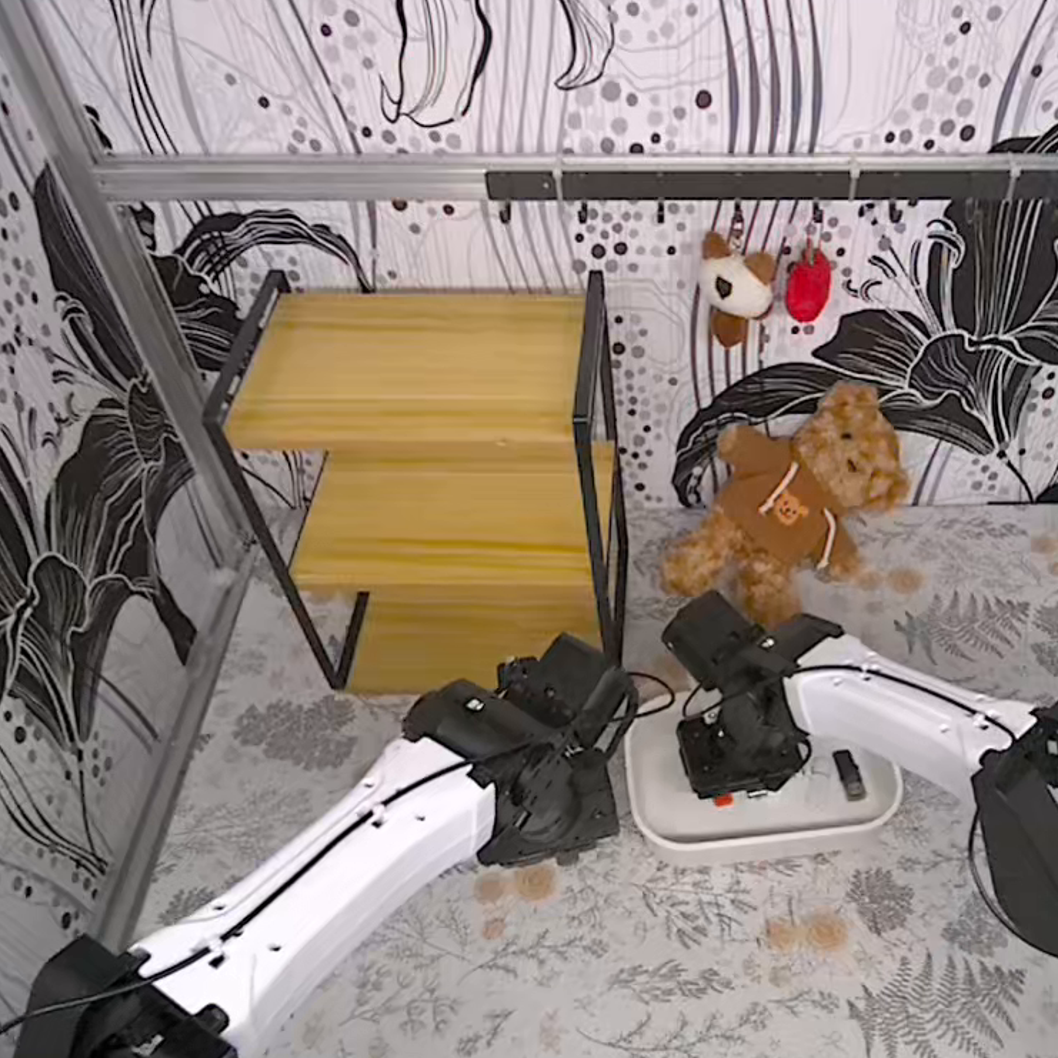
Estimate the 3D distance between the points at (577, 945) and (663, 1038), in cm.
10.9
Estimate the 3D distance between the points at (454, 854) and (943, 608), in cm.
73.6
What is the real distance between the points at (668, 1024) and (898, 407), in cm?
69.2
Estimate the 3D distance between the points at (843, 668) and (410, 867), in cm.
32.0
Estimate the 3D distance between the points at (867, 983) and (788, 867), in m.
0.122
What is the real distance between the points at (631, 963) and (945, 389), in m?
0.690
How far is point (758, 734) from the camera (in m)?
0.831
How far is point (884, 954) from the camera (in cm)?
90.0
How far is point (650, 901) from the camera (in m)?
0.931
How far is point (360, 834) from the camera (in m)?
0.512
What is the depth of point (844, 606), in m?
1.150
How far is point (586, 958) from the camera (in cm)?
90.2
